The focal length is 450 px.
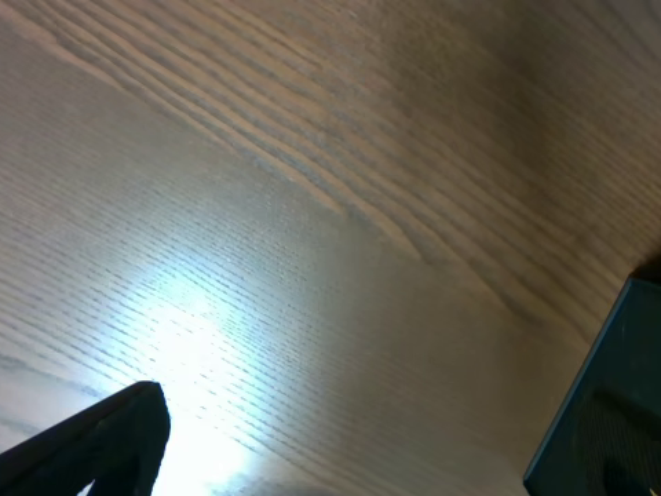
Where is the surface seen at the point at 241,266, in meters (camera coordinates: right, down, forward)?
(-0.058, 0.012, 0.304)

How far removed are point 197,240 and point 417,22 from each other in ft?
0.653

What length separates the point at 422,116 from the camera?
0.290 m

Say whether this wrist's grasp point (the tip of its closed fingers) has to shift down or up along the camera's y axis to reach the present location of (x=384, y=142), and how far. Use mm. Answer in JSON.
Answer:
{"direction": "up", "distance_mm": 103}

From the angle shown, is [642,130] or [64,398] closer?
[642,130]

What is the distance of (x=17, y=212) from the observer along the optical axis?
0.968 feet

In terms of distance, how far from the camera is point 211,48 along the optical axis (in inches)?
11.04

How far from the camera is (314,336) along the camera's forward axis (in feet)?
1.030

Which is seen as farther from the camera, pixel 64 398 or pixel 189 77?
pixel 64 398

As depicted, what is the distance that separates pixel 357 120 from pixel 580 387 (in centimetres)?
25.6

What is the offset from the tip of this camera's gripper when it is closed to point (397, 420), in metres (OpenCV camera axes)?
(0.043, 0.094, 0.232)

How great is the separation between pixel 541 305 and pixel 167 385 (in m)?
0.271

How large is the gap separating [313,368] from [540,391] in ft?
0.567

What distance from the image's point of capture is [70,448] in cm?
7.0

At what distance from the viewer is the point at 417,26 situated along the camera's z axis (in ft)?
0.919

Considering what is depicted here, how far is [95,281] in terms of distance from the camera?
304 millimetres

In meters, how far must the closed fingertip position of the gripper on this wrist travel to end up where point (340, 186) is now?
0.215

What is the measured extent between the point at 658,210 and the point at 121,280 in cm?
37.7

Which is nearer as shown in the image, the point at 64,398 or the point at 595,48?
the point at 595,48

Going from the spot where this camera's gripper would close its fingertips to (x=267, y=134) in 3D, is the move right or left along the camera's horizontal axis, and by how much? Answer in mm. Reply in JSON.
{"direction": "left", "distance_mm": 46}

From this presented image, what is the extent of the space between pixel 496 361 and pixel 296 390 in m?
0.147

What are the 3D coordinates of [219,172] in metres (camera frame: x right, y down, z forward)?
(-0.070, -0.048, 0.293)

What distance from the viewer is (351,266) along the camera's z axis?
306mm

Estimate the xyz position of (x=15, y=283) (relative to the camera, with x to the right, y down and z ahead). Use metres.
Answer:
(-0.201, 0.023, 0.303)

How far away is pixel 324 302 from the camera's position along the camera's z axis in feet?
1.016
